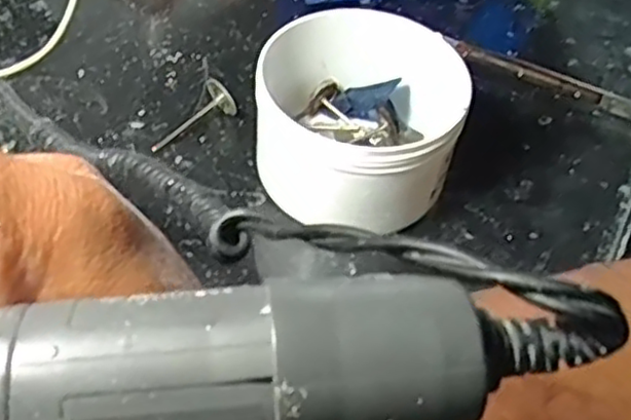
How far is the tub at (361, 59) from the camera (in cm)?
33.9
